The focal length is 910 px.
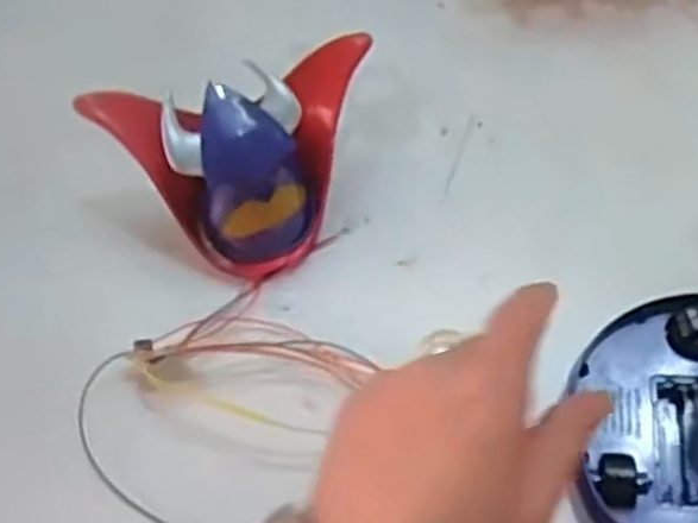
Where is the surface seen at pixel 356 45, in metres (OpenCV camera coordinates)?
(0.003, -0.101, 0.426)

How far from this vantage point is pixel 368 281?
0.427 m

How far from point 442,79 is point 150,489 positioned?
25.3 centimetres

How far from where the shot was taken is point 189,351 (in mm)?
403

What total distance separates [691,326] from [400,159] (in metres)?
0.162

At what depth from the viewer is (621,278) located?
423 millimetres

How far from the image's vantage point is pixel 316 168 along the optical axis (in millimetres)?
427

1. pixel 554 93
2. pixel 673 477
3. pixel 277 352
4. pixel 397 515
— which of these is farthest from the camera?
pixel 554 93

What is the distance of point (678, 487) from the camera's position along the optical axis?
361 mm

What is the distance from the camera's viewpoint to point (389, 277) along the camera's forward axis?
0.429m

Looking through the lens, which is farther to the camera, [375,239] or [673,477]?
[375,239]

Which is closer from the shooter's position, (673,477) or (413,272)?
(673,477)

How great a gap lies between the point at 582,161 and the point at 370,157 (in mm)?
106

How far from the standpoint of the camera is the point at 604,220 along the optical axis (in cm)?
44.0

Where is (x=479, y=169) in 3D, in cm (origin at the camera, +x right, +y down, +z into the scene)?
(6.5, -4.6, 45.6)

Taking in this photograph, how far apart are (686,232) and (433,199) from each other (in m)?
0.121

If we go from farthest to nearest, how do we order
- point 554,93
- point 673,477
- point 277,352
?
point 554,93, point 277,352, point 673,477

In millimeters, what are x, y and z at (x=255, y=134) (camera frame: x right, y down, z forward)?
(-41, -55, 399)

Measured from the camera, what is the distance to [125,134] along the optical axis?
401 mm

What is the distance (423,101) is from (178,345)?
0.181 metres

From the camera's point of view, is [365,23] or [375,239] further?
[365,23]

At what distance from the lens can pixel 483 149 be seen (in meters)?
0.461

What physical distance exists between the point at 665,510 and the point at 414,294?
5.61 inches
